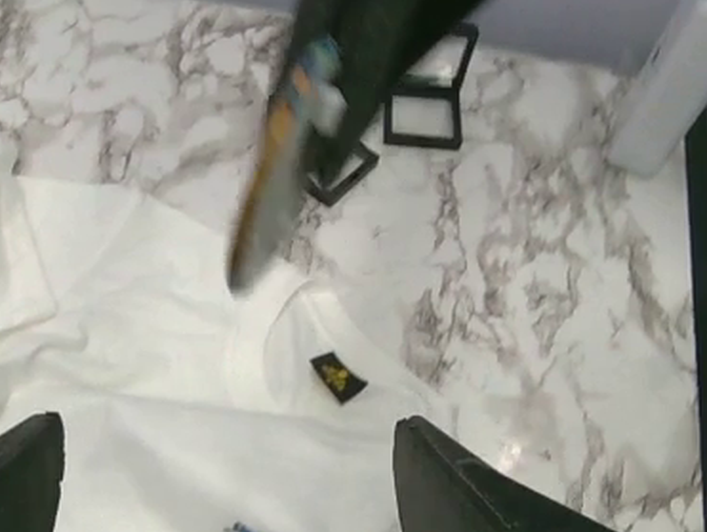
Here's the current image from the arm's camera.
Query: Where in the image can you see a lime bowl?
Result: I can't find the lime bowl in this picture.
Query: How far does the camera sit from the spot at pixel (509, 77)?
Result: Approximately 76.1 cm.
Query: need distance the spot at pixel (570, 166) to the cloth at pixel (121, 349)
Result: They're about 42.5 cm apart.
